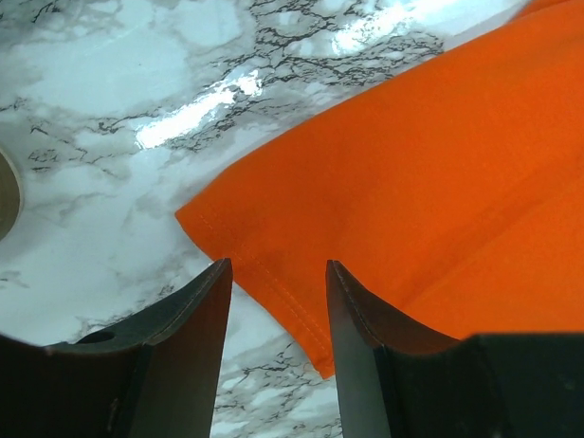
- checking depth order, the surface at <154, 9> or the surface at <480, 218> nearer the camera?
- the surface at <154, 9>
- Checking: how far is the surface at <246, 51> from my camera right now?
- approximately 19.0 cm
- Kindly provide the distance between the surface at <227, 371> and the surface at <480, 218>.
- approximately 18.5 cm
